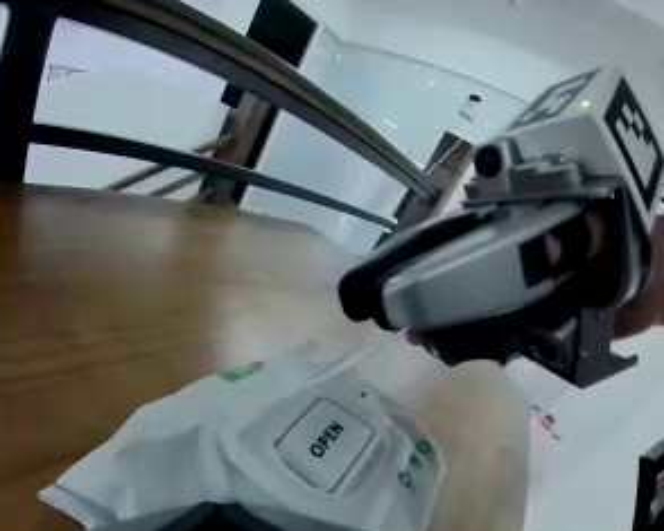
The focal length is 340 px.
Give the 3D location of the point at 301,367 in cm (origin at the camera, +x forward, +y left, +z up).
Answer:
(19.0, 1.5, -5.7)

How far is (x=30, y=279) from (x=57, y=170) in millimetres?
1856

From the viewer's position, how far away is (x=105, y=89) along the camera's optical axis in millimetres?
1569

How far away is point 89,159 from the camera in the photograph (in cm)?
161.7

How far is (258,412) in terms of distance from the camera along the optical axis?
0.137 metres

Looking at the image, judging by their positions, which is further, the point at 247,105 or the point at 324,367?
the point at 247,105

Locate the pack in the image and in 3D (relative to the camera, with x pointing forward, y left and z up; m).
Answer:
(220, 457), at (0.106, 0.037, -0.069)

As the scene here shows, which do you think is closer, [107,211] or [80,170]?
[107,211]

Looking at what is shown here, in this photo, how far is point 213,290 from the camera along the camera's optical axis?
0.309 metres

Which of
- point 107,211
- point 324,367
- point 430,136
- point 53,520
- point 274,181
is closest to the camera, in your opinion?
point 53,520

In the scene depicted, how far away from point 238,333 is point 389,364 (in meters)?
0.182

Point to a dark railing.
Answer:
(152,12)

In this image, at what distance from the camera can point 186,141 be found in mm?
2188

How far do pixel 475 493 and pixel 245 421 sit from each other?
237 mm

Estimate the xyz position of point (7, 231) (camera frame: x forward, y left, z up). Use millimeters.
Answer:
(211, 267, 46)

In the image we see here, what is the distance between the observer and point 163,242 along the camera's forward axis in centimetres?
34.5

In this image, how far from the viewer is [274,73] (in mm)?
628

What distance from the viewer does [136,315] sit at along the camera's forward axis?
0.704 ft

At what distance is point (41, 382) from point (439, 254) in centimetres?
19.6
